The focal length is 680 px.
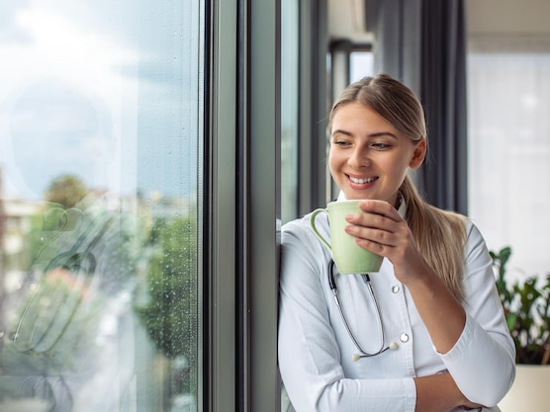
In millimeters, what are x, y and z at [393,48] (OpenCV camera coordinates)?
(570, -758, 3255)

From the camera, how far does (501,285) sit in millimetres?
2932

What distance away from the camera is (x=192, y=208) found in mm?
986

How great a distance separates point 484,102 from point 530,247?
0.95m

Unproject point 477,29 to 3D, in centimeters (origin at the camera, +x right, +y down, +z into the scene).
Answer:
(125, -109, 417)

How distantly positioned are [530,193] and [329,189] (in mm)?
1637

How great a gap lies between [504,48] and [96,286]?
399cm

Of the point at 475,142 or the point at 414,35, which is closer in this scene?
the point at 414,35

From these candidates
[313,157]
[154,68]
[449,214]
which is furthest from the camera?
[313,157]

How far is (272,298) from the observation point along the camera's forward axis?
42.4 inches

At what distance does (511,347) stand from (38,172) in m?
0.91

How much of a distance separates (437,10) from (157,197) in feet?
10.1

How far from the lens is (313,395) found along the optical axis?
1051 mm

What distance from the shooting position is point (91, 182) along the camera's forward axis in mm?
614

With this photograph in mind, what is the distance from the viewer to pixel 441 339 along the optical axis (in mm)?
1042

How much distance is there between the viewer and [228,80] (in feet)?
3.46

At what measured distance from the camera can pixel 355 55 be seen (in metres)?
3.83

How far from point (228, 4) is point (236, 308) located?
1.57 ft

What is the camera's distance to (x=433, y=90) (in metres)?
3.47

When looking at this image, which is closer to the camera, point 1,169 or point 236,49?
point 1,169

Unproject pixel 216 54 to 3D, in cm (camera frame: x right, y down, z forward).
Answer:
(-9, -24, 106)

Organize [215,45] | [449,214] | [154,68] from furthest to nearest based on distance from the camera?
[449,214], [215,45], [154,68]
